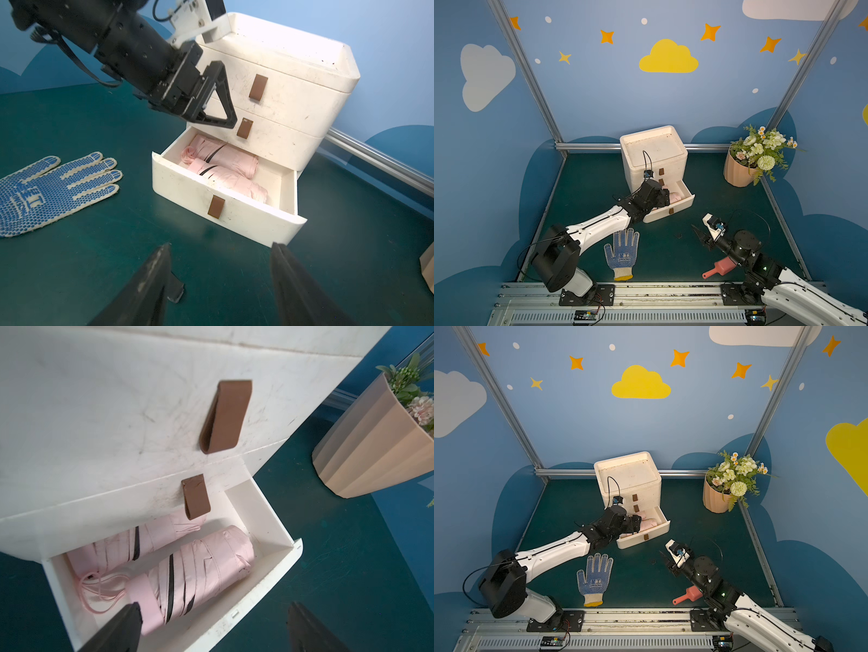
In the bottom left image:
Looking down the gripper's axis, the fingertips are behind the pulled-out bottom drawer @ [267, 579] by 0.08 meters.
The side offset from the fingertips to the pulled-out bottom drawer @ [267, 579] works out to 0.06 meters to the right.
